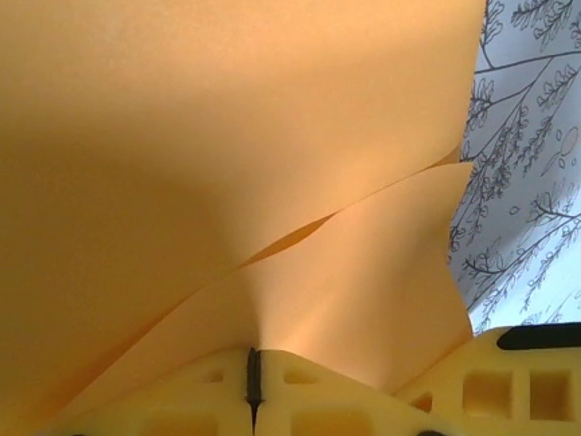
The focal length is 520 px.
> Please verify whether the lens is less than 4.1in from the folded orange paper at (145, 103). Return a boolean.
true
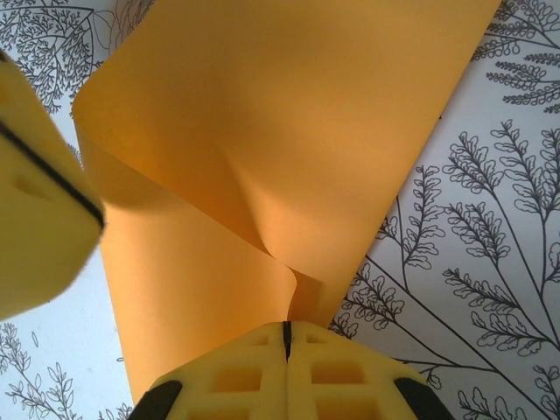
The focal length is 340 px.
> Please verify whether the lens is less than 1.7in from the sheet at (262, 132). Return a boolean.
false
